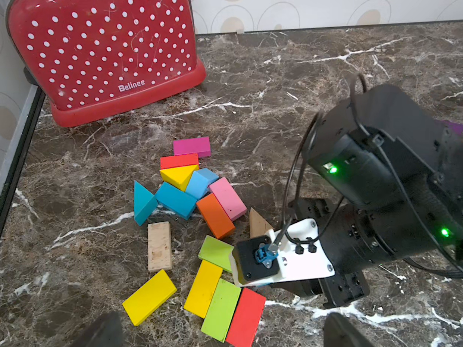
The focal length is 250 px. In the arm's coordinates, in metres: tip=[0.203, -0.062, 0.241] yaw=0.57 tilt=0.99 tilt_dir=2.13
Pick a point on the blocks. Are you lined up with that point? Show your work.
Blocks: pixel (176, 199)
Where the gripper would land, going straight down: (218, 332)
Offset right in the picture ≈ -0.060 m
Offset up in the picture ≈ 0.160 m
Picture right, in the arm's axes = (cos(yaw), sin(yaw)) = (cos(0.57), sin(0.57)) = (0.842, 0.540)
Picture up, in the arm's axes = (-sin(yaw), cos(yaw)) = (-0.540, 0.842)
Move = offset right * picture right + offset up * picture up = -0.060 * (0.842, 0.540) + 0.160 * (-0.540, 0.842) = (-0.137, 0.102) m
New position = tip + move = (0.203, -0.062) + (-0.137, 0.102) = (0.066, 0.040) m
Length of the move = sqrt((-0.137)^2 + 0.102^2) = 0.171 m
Lined up (within 0.02 m)? 0.171 >= 0.02, so no
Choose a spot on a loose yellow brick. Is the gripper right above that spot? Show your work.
Loose yellow brick: pixel (148, 301)
Where the gripper would land, going straight down: (218, 332)
Offset right in the picture ≈ -0.085 m
Offset up in the picture ≈ 0.031 m
Picture right, in the arm's axes = (cos(yaw), sin(yaw)) = (cos(0.57), sin(0.57)) = (0.842, 0.540)
Picture up, in the arm's axes = (-sin(yaw), cos(yaw)) = (-0.540, 0.842)
Move = offset right * picture right + offset up * picture up = -0.085 * (0.842, 0.540) + 0.031 * (-0.540, 0.842) = (-0.088, -0.020) m
New position = tip + move = (0.203, -0.062) + (-0.088, -0.020) = (0.115, -0.082) m
Length of the move = sqrt((-0.088)^2 + (-0.020)^2) = 0.090 m
Lined up (within 0.02 m)? 0.090 >= 0.02, so no
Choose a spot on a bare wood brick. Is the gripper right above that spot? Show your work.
Bare wood brick: pixel (159, 245)
Where the gripper would land, going straight down: (218, 332)
Offset right in the picture ≈ -0.078 m
Offset up in the picture ≈ 0.097 m
Picture right, in the arm's axes = (cos(yaw), sin(yaw)) = (cos(0.57), sin(0.57)) = (0.842, 0.540)
Picture up, in the arm's axes = (-sin(yaw), cos(yaw)) = (-0.540, 0.842)
Move = offset right * picture right + offset up * picture up = -0.078 * (0.842, 0.540) + 0.097 * (-0.540, 0.842) = (-0.118, 0.040) m
New position = tip + move = (0.203, -0.062) + (-0.118, 0.040) = (0.085, -0.022) m
Length of the move = sqrt((-0.118)^2 + 0.040^2) = 0.125 m
Lined up (within 0.02 m)? 0.125 >= 0.02, so no
